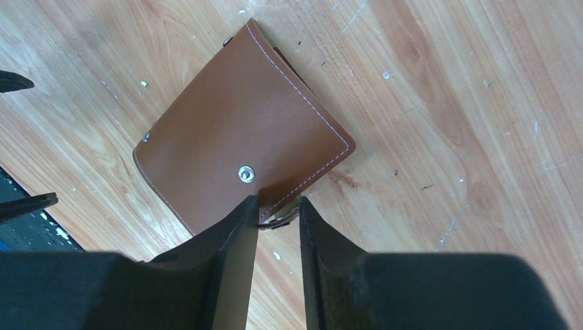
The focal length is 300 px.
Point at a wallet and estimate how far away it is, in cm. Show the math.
Position in the image: (245, 139)
Edge pixels: (187, 85), (285, 204)
Size in the image = sqrt((285 - 187)**2 + (204 - 85)**2) = 154 px
Real size ~ 7.8 cm
Depth = focal length * real size / size in the image = 300 * 7.8 / 154 = 15.2 cm
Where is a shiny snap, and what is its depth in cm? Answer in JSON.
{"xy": [245, 171], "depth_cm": 15.0}
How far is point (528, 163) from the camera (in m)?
0.146
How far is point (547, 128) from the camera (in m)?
0.139
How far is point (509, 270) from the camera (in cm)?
3.2
